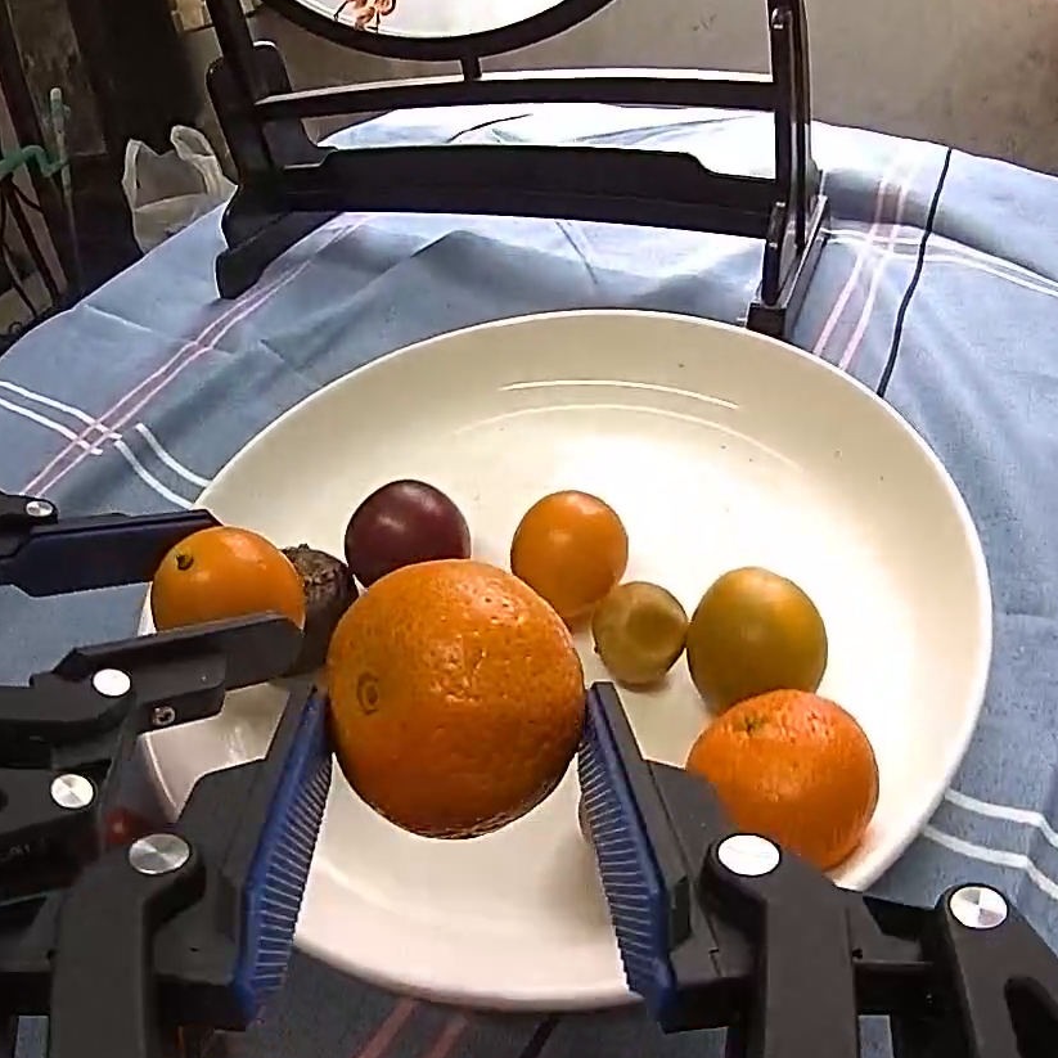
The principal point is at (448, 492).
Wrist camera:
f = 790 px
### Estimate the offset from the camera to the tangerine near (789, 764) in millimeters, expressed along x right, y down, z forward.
(70, 54, 150)

